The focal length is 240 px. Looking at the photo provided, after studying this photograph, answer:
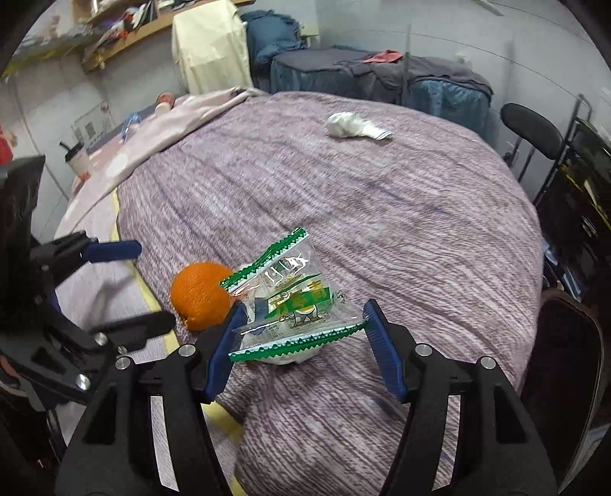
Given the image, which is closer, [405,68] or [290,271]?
[290,271]

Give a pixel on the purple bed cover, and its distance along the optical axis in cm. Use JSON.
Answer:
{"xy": [382, 198], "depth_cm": 21.5}

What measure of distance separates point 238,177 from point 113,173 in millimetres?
390

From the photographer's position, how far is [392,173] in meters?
0.218

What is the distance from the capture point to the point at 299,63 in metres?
1.118

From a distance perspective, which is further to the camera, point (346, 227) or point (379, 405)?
point (346, 227)

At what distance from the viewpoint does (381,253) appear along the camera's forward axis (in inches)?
7.52

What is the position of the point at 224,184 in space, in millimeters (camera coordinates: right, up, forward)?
(-98, 75, 263)

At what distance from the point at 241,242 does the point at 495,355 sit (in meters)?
0.240

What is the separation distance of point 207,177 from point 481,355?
1.097 feet

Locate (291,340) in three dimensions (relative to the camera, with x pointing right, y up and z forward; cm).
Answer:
(-0.6, -4.0, 9.4)

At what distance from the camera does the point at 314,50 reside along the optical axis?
4.806ft

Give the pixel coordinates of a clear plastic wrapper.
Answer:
[290, 301]

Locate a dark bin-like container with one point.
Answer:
[561,363]

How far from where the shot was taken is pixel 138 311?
155mm

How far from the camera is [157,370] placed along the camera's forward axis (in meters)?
0.065

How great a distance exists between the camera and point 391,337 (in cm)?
8.5

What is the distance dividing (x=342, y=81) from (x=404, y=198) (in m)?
0.739

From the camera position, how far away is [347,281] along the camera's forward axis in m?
0.195

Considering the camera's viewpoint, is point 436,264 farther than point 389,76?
No
